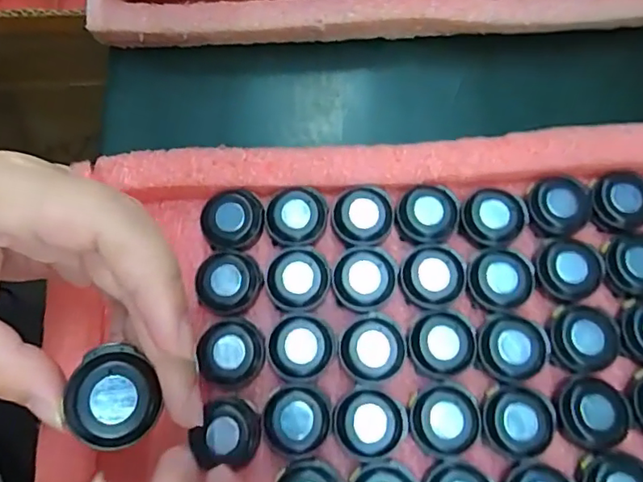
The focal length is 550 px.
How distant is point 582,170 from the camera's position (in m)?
0.27

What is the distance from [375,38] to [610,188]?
0.15 meters

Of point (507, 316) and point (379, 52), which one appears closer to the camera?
point (507, 316)

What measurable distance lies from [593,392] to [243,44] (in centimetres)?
25.4

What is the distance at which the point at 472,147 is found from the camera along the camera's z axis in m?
0.27

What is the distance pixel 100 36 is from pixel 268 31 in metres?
0.10

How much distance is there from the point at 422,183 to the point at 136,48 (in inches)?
7.45

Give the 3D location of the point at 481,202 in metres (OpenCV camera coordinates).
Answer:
(0.076, -0.019, 0.266)

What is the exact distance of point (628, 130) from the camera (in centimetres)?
27.3

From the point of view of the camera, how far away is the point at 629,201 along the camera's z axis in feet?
0.88

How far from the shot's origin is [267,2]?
0.30 m

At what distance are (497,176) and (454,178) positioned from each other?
0.02 metres

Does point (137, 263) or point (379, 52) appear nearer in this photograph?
point (137, 263)

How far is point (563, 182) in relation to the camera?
0.889 ft

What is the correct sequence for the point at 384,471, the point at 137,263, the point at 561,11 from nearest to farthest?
1. the point at 137,263
2. the point at 384,471
3. the point at 561,11

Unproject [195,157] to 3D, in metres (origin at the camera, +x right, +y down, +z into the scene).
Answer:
(-0.062, -0.041, 0.265)

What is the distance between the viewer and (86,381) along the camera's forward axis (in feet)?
0.54

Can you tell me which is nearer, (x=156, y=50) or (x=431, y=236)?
(x=431, y=236)

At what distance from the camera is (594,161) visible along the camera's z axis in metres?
0.27

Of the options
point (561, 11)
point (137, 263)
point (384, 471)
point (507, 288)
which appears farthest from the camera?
point (561, 11)

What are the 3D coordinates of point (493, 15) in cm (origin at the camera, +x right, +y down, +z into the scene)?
(9.4, -12.4, 30.3)

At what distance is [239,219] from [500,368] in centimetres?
13.5

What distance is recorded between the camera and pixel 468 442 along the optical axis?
0.24 metres
